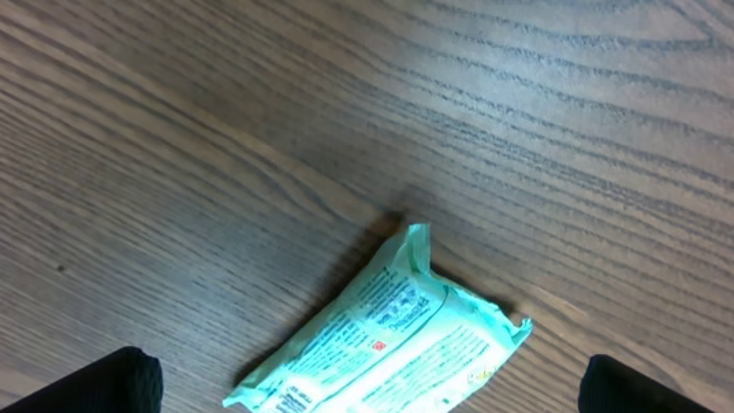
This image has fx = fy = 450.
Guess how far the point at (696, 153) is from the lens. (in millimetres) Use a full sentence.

Measured from the camera, the point at (696, 153) is 185mm away.

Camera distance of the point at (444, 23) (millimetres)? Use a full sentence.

Measured from the camera, the point at (444, 23) is 170mm away.

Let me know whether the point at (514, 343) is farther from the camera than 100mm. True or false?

True

